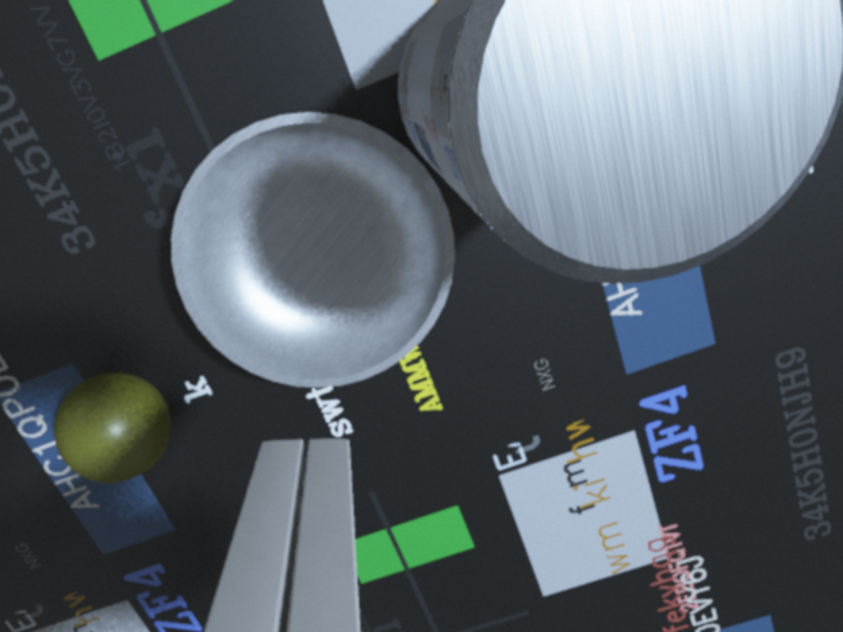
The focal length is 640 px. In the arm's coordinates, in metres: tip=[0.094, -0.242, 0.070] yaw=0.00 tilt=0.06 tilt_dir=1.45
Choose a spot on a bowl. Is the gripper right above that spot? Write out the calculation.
Bowl: pixel (313, 249)
Spot straight below the gripper: (327, 260)
Gap right in the picture ≈ -0.006 m
Gap up in the picture ≈ 0.004 m
Picture right, in the arm's axes = (cos(yaw), sin(yaw)) = (cos(0.00), sin(0.00)) = (1.000, 0.000)
Picture up, in the arm's axes = (-sin(yaw), cos(yaw)) = (0.000, 1.000)
Move = gap right · picture right + gap up · picture up = -0.006 · (1.000, 0.000) + 0.004 · (0.000, 1.000) = (-0.006, 0.004) m
Goal = tip + move = (0.094, -0.242) + (-0.006, 0.004) = (0.088, -0.238) m
Distance to move = √((-0.006)² + 0.004²) = 0.007 m
Lined up (within 0.02 m)? 0.007 < 0.02, so yes
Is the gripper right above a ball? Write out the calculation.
Ball: pixel (112, 428)
Spot straight below the gripper: (327, 260)
Gap right in the picture ≈ -0.076 m
Gap up in the picture ≈ -0.048 m
Picture right, in the arm's axes = (cos(yaw), sin(yaw)) = (cos(0.00), sin(0.00)) = (1.000, 0.000)
Picture up, in the arm's axes = (-sin(yaw), cos(yaw)) = (0.000, 1.000)
Move = gap right · picture right + gap up · picture up = -0.076 · (1.000, 0.000) + (-0.048) · (0.000, 1.000) = (-0.076, -0.048) m
Goal = tip + move = (0.094, -0.242) + (-0.076, -0.048) = (0.018, -0.290) m
Distance to move = √((-0.076)² + (-0.048)²) = 0.090 m
Lined up (within 0.02 m)? 0.090 ≥ 0.02, so no
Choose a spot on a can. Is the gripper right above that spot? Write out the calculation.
Can: pixel (624, 121)
Spot straight below the gripper: (327, 260)
Gap right in the picture ≈ 0.054 m
Gap up in the picture ≈ 0.054 m
Picture right, in the arm's axes = (cos(yaw), sin(yaw)) = (cos(0.00), sin(0.00)) = (1.000, 0.000)
Picture up, in the arm's axes = (-sin(yaw), cos(yaw)) = (0.000, 1.000)
Move = gap right · picture right + gap up · picture up = 0.054 · (1.000, 0.000) + 0.054 · (0.000, 1.000) = (0.054, 0.054) m
Goal = tip + move = (0.094, -0.242) + (0.054, 0.054) = (0.148, -0.188) m
Distance to move = √(0.054² + 0.054²) = 0.076 m
Lined up (within 0.02 m)? 0.076 ≥ 0.02, so no
